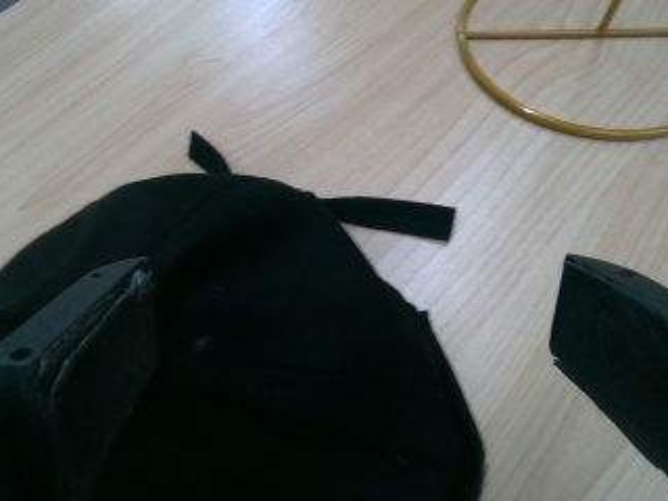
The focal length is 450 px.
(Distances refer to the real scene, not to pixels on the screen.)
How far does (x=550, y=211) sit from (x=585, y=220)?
0.016 m

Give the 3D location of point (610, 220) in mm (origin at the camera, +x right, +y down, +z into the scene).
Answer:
(133, -15, 226)

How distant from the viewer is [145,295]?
3.42 inches

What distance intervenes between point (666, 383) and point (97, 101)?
321 mm

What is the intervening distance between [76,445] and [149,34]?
1.065 feet

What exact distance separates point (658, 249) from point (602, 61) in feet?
0.396

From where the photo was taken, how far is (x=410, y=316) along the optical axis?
8.20 inches

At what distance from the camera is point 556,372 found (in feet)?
0.644

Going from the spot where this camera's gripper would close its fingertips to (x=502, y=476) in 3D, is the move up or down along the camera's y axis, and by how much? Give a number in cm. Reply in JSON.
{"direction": "down", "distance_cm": 8.1}

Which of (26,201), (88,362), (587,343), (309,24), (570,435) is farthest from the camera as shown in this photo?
(309,24)

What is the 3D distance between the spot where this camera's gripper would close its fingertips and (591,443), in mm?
139

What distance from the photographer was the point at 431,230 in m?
0.226

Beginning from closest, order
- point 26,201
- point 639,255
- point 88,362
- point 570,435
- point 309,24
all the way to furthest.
point 88,362, point 570,435, point 639,255, point 26,201, point 309,24

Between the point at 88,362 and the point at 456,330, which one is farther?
the point at 456,330

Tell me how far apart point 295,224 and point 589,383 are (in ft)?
0.293

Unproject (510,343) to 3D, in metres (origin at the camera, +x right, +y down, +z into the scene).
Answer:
(0.077, 0.041, 0.203)

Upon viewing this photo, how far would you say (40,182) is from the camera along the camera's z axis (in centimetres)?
26.1

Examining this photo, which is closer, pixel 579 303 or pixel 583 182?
pixel 579 303

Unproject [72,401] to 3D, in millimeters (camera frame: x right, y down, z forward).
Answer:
(-37, 21, 61)

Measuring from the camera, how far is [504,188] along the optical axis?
23.8 centimetres

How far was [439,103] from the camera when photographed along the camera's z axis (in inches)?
10.46

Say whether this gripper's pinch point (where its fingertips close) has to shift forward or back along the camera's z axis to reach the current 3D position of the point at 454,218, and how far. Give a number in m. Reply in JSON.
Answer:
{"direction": "forward", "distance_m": 0.108}

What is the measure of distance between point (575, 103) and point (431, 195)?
3.93 inches

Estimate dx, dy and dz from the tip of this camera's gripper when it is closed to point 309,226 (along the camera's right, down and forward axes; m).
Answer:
(-0.010, -0.015, 0.034)

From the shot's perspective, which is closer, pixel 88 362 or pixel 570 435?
pixel 88 362

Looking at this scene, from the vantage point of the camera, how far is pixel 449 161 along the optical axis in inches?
9.74

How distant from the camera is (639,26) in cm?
27.9
